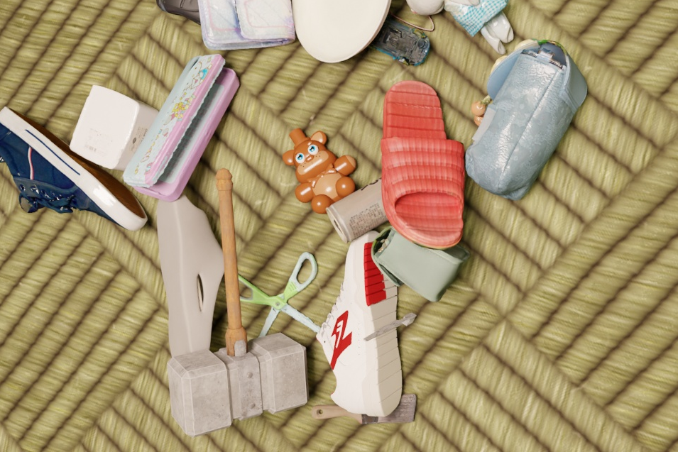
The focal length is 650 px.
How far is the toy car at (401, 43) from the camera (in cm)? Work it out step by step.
Edge pixels: (380, 29), (427, 55)
Actual size across the line of sight ≈ 7.1 cm
Size in the image = √((427 - 380)² + (55 - 29)²) = 54 px
Depth = focal length × actual size / size in the image = 650 × 7.1 / 54 = 85.5 cm
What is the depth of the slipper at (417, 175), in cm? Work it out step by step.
Edge pixels: (421, 82), (425, 247)
Actual size across the line of sight ≈ 20.1 cm
Size in the image = √((425 - 421)² + (247 - 82)²) = 165 px
Depth = focal length × actual size / size in the image = 650 × 20.1 / 165 = 79.2 cm
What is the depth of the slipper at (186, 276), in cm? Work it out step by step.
Edge pixels: (184, 195), (201, 350)
Actual size across the line of sight ≈ 21.9 cm
Size in the image = √((201 - 184)² + (350 - 195)²) = 156 px
Depth = focal length × actual size / size in the image = 650 × 21.9 / 156 = 91.2 cm
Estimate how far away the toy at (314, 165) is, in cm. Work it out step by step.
Edge pixels: (320, 130), (320, 214)
Actual size across the line of sight ≈ 11.2 cm
Size in the image = 214 - 130 = 84 px
Depth = focal length × actual size / size in the image = 650 × 11.2 / 84 = 86.7 cm
